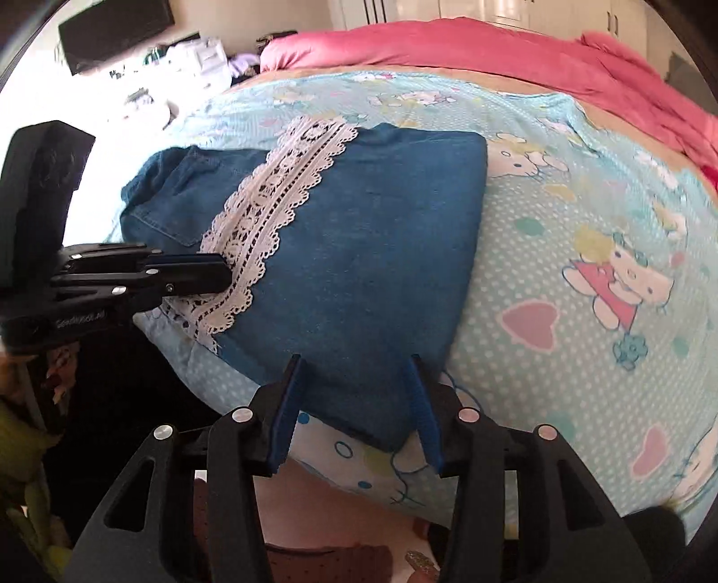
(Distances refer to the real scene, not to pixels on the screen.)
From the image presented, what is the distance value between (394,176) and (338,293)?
96 mm

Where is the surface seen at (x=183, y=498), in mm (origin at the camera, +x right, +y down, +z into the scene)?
(-46, 55, 47)

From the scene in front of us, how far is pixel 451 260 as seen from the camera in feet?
0.453

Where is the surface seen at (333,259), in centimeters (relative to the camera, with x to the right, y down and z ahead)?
(-1.2, -1.9, 14.7)

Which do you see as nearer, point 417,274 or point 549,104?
point 417,274

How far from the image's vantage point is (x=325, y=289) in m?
0.141

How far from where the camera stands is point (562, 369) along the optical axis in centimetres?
9.8

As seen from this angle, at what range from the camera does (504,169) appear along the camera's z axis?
0.194 metres

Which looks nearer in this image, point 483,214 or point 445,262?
point 445,262

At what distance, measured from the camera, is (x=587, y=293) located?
0.372 ft

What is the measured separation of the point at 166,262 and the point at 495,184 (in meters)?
0.235

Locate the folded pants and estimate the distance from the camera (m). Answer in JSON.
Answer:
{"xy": [359, 251], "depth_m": 0.147}

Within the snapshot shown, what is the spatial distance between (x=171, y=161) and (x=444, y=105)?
349 mm

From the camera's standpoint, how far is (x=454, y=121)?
0.867 ft

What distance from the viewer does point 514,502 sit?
0.083 meters

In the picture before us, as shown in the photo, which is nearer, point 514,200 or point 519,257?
point 519,257

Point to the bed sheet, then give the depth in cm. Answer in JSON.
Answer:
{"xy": [584, 202], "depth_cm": 16.1}

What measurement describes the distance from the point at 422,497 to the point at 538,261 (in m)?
0.139

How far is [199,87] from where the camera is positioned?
107.7 centimetres
